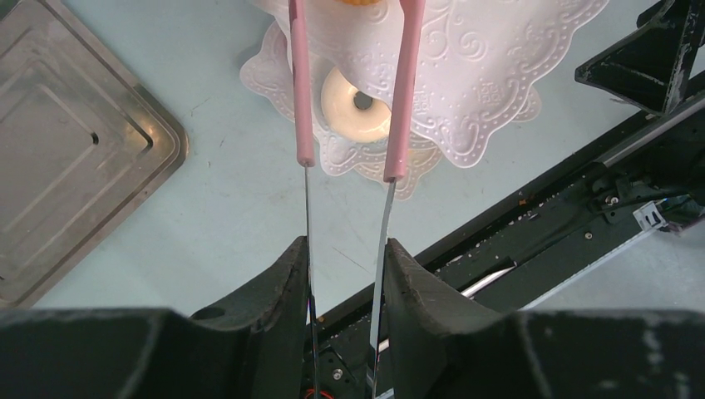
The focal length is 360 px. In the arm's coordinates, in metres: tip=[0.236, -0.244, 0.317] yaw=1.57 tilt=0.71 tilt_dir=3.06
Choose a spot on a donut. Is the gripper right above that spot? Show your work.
Donut: pixel (358, 122)
Going straight down, the gripper lands at: (335, 173)
Offset right in the image ≈ 0.017 m
Offset up in the image ≈ 0.055 m
Image right, in the arm's axes = (cos(yaw), sin(yaw)) = (cos(1.57), sin(1.57)) = (0.001, 1.000)
Image up, in the arm's axes = (-sin(yaw), cos(yaw)) = (-1.000, 0.001)
Move = offset right × image right + offset up × image up = 0.017 × (0.001, 1.000) + 0.055 × (-1.000, 0.001) = (-0.055, 0.017) m
New position = tip + move = (0.236, -0.244) + (-0.055, 0.017) = (0.181, -0.227) m
Length of the move = √((-0.055)² + 0.017²) = 0.058 m
Lined up (within 0.02 m)? 0.058 ≥ 0.02, so no
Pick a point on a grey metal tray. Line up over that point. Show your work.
Grey metal tray: pixel (94, 145)
Going straight down, the gripper lands at: (335, 173)
Offset right in the image ≈ -0.289 m
Offset up in the image ≈ 0.037 m
Image right, in the arm's axes = (cos(yaw), sin(yaw)) = (cos(1.57), sin(1.57)) = (0.001, 1.000)
Image up, in the arm's axes = (-sin(yaw), cos(yaw)) = (-1.000, 0.001)
Move = offset right × image right + offset up × image up = -0.289 × (0.001, 1.000) + 0.037 × (-1.000, 0.001) = (-0.037, -0.289) m
New position = tip + move = (0.236, -0.244) + (-0.037, -0.289) = (0.199, -0.533) m
Length of the move = √((-0.037)² + (-0.289)²) = 0.291 m
Lined up before the move (within 0.02 m)? 0.291 ≥ 0.02, so no
